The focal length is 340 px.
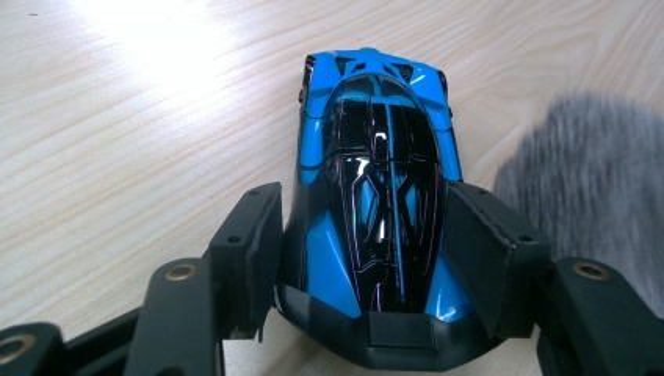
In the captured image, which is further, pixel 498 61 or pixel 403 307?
pixel 498 61

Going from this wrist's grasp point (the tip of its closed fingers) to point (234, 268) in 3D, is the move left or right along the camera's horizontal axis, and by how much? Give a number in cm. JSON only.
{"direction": "left", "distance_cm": 3.0}

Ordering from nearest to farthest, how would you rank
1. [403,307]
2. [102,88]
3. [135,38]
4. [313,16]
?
[403,307] → [102,88] → [135,38] → [313,16]

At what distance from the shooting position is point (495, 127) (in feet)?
0.586

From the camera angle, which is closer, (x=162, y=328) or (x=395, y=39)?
(x=162, y=328)

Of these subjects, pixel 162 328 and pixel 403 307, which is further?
pixel 403 307

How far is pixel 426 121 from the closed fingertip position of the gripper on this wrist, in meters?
0.036

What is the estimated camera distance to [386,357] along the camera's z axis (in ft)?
0.236

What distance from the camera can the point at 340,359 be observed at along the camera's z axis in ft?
0.364

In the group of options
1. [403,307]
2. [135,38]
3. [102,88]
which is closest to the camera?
[403,307]

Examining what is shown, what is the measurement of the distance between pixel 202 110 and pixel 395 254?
0.415ft

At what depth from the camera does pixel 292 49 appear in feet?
0.659

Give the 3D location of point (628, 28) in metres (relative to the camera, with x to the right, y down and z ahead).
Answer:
(0.223, -0.118, 0.252)

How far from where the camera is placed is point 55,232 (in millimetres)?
126

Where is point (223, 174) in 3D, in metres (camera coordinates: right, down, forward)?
(-0.047, -0.006, 0.147)

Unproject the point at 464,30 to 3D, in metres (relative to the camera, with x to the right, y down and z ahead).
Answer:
(0.091, -0.107, 0.230)

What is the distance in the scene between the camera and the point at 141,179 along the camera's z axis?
0.466 feet

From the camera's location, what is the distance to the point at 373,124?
10.5cm

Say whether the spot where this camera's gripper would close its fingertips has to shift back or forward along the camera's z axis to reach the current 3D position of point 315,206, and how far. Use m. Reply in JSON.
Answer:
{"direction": "back", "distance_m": 0.017}

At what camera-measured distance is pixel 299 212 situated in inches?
3.81

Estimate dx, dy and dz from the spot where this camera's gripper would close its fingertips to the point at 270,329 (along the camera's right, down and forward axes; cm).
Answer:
(-3.1, 4.1, 0.2)

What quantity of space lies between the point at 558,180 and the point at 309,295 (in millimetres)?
142

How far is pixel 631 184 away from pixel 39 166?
270 millimetres

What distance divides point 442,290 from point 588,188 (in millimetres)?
124

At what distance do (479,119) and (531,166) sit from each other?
0.117 ft

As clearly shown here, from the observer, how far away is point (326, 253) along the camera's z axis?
87 millimetres

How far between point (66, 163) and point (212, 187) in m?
0.063
